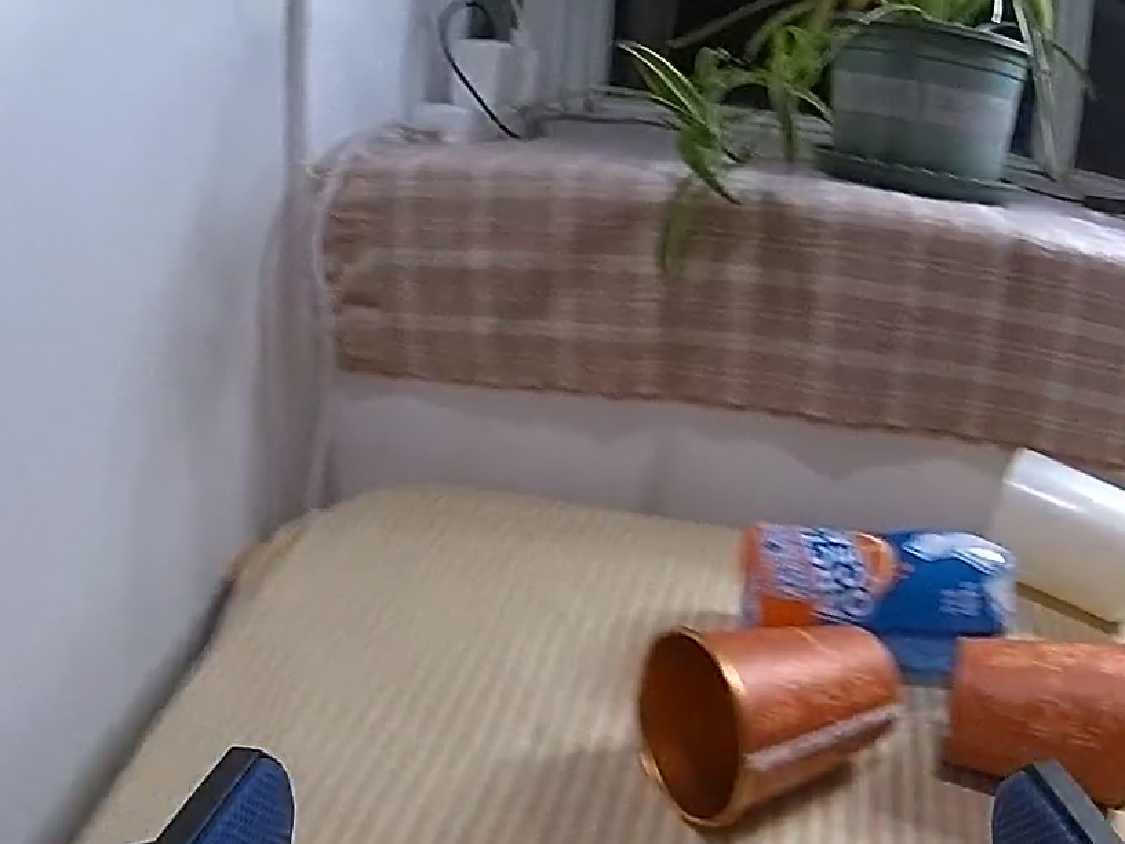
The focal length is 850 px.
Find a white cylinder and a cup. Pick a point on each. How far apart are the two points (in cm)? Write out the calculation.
White cylinder: pixel (1085, 542), depth ≈ 40.6 cm
Cup: pixel (741, 710), depth ≈ 26.8 cm
Gap in the image plane ≈ 21.0 cm
Depth gap = 40.6 − 26.8 = 13.8 cm
Total distance = √(gap in the image plane² + depth gap²) = √(21.0² + 13.8²) = 25.1 cm
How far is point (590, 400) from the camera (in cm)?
50.2
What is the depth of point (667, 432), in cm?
50.7
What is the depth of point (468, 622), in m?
0.40
